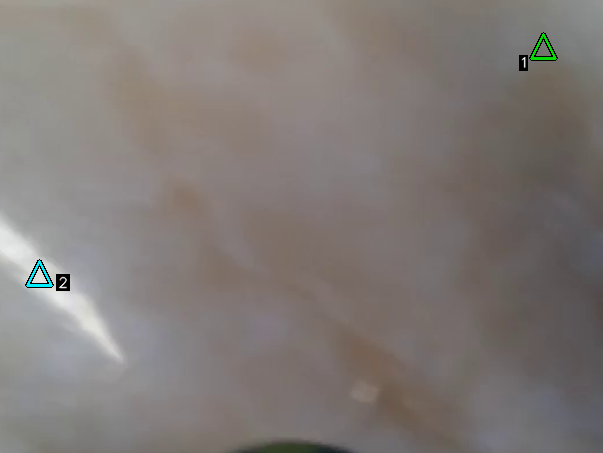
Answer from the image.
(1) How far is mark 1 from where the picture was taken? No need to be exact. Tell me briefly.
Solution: That's 94 millimeters.
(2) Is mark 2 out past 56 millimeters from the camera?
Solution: Yes
